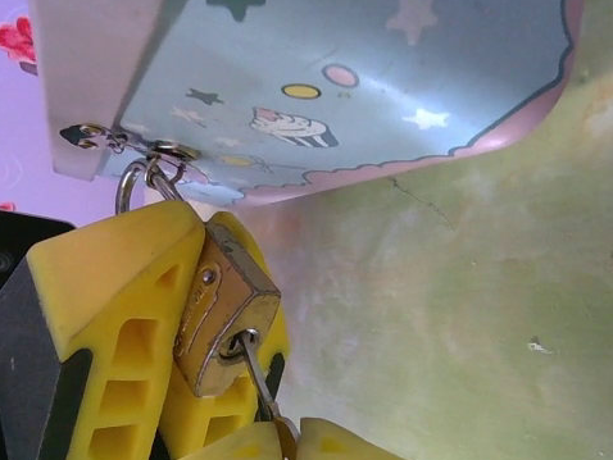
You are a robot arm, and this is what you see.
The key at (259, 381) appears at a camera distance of 108 mm.
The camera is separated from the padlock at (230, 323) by 99 mm.
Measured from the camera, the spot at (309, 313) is 209 mm away.
